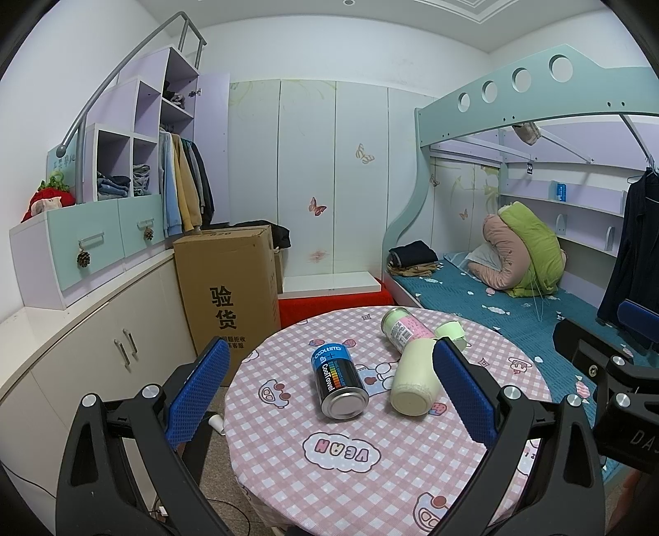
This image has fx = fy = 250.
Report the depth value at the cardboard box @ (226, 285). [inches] ~43.1 inches
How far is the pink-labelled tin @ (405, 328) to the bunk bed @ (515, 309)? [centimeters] ~114.1 centimeters
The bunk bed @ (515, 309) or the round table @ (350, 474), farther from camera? The bunk bed
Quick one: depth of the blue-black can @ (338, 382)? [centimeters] ~30.9 centimeters
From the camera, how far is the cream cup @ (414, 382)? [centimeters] ~29.6 centimeters
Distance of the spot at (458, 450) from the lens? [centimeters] ~23.4 centimeters
